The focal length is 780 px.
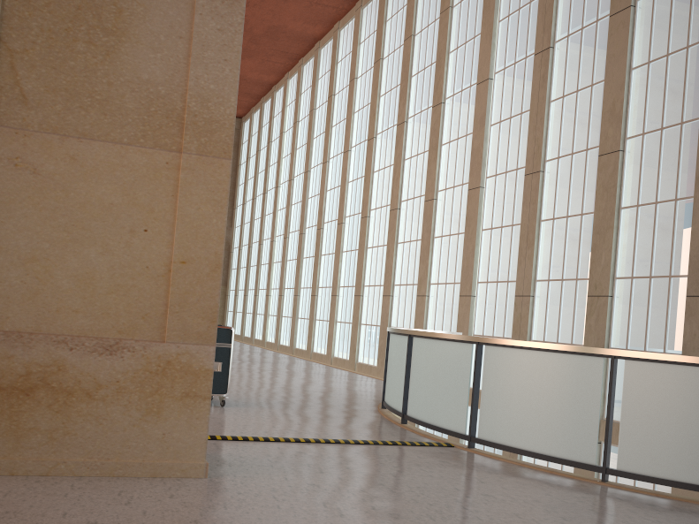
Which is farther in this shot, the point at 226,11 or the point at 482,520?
the point at 226,11

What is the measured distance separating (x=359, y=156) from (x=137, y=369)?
29198 millimetres

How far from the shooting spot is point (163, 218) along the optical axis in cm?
846

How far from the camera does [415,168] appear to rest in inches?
1203

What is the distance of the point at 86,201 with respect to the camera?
8196 millimetres

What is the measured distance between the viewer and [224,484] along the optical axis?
26.9 ft

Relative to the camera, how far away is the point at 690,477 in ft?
31.4

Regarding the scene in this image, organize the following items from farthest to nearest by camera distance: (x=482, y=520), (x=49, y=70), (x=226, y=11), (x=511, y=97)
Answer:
(x=511, y=97) → (x=226, y=11) → (x=49, y=70) → (x=482, y=520)

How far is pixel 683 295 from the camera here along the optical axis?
54.8 ft

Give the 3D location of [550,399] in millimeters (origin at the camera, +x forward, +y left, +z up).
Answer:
(10932, -2813, -1935)

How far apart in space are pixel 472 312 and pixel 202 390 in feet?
57.1

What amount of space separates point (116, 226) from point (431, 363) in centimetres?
678

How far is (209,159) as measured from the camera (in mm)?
8637

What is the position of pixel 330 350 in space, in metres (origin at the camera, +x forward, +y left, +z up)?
(37.40, 0.94, -4.25)

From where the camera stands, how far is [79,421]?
805 centimetres

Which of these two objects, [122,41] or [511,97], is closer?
[122,41]

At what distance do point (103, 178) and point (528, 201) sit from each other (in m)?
16.2

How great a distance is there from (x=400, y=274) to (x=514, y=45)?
9.98 metres

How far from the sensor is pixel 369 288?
3375 cm

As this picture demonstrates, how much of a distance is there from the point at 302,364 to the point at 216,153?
853 inches

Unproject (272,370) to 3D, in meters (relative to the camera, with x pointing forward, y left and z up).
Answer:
(25.21, 2.50, -3.53)

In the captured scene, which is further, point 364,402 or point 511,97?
point 511,97

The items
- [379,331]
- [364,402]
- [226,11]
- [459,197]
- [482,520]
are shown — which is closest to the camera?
[482,520]
